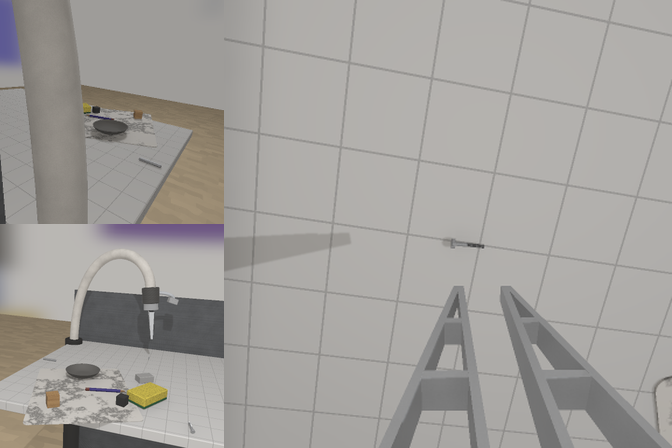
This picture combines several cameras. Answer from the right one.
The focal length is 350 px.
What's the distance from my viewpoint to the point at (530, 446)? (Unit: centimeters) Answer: 31.1 cm.
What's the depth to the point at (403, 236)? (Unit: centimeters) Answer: 25.5 cm.
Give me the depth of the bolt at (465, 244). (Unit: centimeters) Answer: 25.5 cm.
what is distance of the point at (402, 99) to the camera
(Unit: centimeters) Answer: 23.2 cm.
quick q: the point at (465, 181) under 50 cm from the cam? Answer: Yes.
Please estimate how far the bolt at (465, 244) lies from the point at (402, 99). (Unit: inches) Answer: 4.2 in.
